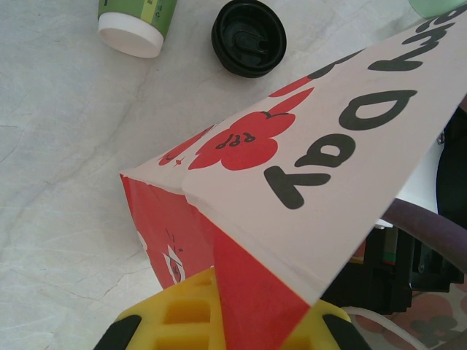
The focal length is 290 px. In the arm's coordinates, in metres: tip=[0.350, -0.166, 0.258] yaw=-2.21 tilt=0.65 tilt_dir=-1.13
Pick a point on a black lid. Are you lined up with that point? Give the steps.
Black lid: at (249, 39)
Spot straight below the gripper: (157, 231)
Gap right in the image ≈ 0.102 m
Gap up in the image ≈ 0.229 m
Image right, in the arm's axes = (cos(yaw), sin(yaw)) = (cos(-2.21), sin(-2.21)) = (-0.597, -0.803)
Image up, in the arm's axes = (-sin(yaw), cos(yaw)) = (0.803, -0.597)
Move = gap right × image right + gap up × image up = 0.102 × (-0.597, -0.803) + 0.229 × (0.803, -0.597) = (0.123, -0.219) m
Goal = tip + move = (0.350, -0.166) + (0.123, -0.219) = (0.473, -0.385) m
Length of the move = √(0.123² + (-0.219)²) = 0.251 m
Lined up (within 0.02 m)? 0.251 ≥ 0.02, so no
